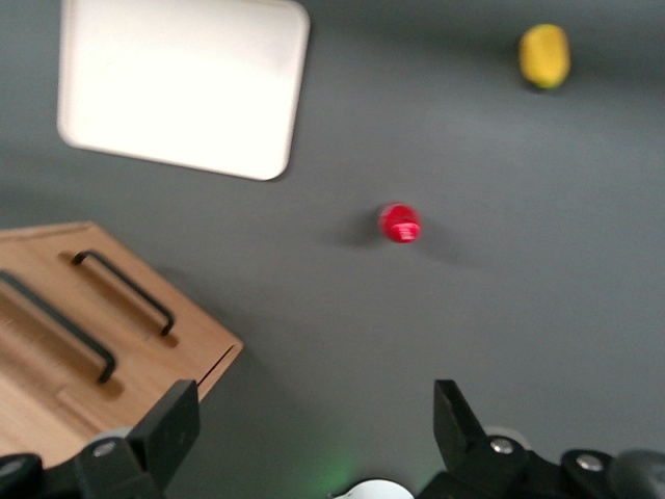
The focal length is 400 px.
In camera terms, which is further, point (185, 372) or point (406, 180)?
point (406, 180)

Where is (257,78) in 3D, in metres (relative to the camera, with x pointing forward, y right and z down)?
(0.623, -0.126, -0.268)

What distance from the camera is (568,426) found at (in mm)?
698

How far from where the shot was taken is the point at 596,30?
58.3 cm

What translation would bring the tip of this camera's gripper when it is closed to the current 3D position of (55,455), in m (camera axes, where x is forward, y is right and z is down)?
(0.208, -0.248, 0.135)

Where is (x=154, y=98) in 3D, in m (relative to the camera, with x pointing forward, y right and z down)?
(0.638, -0.294, -0.244)

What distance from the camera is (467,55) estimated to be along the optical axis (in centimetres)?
60.0

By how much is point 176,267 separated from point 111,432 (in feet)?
1.09

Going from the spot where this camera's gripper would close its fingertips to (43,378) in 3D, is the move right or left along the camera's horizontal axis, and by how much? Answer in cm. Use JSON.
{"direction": "left", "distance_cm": 28.3}

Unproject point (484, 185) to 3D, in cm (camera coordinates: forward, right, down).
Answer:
(63.3, 23.3, -10.2)

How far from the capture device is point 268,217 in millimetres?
664

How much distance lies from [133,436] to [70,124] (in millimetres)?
718

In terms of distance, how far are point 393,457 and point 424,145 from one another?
1.828 ft

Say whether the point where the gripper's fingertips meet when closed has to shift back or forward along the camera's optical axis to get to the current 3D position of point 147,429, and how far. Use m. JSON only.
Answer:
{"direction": "back", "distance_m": 0.046}

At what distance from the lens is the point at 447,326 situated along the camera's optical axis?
67.9 cm

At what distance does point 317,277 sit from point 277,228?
0.345ft

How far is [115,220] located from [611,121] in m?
0.81

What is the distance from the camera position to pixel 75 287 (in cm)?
53.2

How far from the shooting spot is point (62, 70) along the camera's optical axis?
2.100 feet

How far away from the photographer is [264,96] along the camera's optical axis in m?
0.63

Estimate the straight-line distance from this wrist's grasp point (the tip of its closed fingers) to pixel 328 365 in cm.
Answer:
57.1

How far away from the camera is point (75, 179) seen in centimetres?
67.3

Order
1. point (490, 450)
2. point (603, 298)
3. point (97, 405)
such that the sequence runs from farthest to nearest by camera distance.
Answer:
point (603, 298), point (97, 405), point (490, 450)

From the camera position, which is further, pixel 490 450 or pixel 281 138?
pixel 281 138

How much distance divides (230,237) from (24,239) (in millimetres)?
280

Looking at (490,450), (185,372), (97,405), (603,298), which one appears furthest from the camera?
(603,298)

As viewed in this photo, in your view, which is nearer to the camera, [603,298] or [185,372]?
[185,372]
